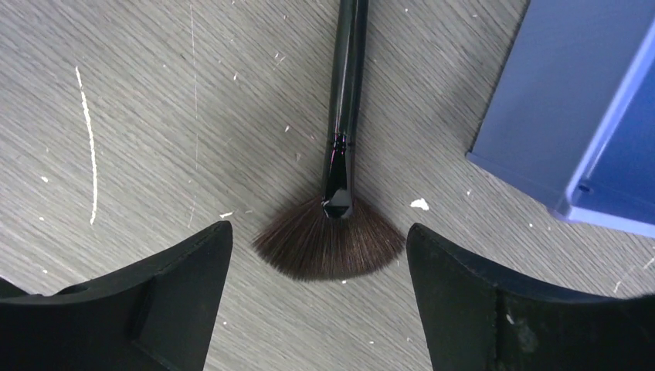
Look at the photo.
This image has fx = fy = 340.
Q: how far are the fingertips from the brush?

3.2 cm

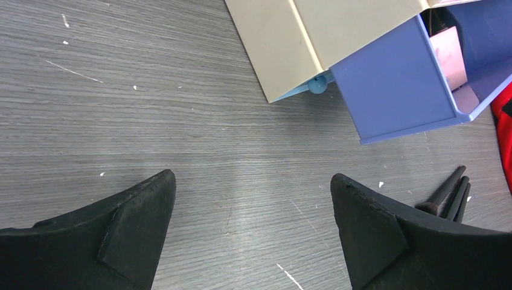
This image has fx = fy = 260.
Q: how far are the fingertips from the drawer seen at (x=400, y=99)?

11.1 cm

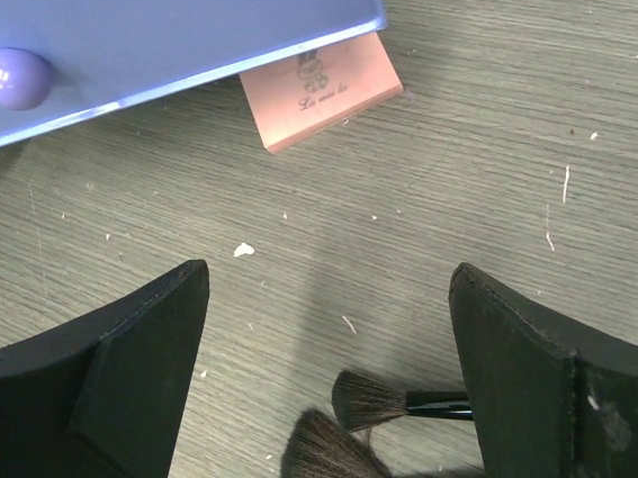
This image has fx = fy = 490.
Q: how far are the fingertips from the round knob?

10.5 cm

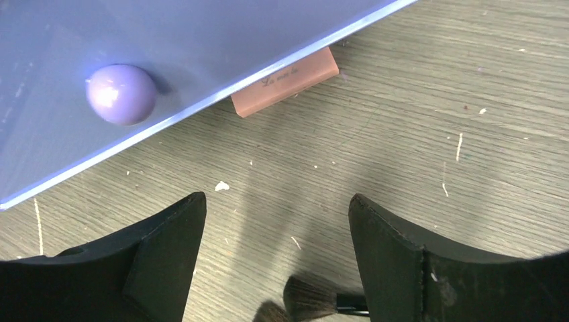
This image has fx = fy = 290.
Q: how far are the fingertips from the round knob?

8.9 cm

